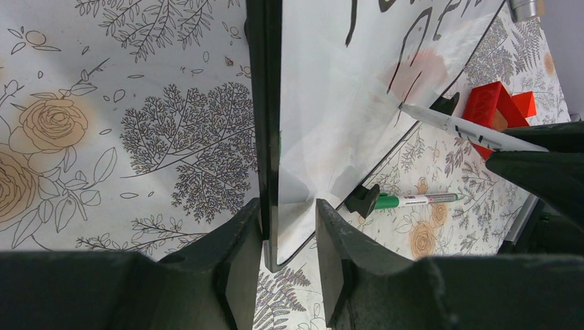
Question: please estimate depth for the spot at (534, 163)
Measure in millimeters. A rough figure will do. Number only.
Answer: 141

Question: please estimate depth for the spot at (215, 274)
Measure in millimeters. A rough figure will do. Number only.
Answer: 56

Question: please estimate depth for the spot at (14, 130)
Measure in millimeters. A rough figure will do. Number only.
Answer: 142

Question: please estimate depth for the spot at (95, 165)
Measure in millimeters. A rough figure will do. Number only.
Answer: 158

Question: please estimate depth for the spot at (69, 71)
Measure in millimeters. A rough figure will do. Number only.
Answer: 155

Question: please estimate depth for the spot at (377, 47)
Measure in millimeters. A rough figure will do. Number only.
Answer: 105

